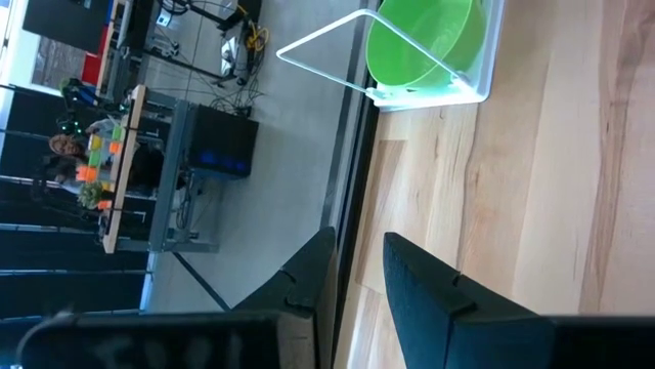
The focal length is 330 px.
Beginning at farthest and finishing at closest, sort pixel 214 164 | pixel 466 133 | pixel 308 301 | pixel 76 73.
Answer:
pixel 76 73 → pixel 214 164 → pixel 466 133 → pixel 308 301

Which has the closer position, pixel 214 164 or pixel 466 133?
pixel 466 133

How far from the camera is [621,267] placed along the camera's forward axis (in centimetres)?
21.3

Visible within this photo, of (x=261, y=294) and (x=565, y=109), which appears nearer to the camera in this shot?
(x=261, y=294)

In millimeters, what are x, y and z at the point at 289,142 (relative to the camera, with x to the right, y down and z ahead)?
(-279, -301, 2243)

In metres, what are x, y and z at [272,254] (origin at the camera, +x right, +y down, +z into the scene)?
(-0.382, 0.443, 2.197)

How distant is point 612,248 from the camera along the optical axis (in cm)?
21.8

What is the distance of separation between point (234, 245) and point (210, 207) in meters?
0.711

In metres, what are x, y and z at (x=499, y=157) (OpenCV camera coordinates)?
(0.146, -0.026, 0.284)

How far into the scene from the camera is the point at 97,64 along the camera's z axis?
332.8 centimetres

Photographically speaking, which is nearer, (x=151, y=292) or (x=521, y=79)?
(x=521, y=79)

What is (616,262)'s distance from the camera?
215 mm

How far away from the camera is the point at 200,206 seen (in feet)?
10.853

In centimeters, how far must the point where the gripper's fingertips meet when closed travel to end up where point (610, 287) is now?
20.9

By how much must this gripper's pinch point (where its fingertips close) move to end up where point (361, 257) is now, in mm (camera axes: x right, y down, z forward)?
(27, 64, 284)

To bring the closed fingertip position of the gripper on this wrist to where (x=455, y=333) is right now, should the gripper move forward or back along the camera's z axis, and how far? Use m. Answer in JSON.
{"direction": "back", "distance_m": 0.051}

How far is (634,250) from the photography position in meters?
0.210

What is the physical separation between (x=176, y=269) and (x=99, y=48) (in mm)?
2298

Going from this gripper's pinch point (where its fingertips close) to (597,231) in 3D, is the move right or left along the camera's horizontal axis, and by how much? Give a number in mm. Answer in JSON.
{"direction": "right", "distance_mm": 173}

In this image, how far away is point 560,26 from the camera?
263mm

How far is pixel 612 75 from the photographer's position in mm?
232

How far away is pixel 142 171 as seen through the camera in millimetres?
2516

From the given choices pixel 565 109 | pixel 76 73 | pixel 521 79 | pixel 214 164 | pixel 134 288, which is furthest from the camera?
pixel 134 288

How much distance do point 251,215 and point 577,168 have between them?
2.412 meters

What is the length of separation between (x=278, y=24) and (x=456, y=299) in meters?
2.928

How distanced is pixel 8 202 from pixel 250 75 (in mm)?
2636

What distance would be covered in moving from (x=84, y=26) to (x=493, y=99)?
2966 mm
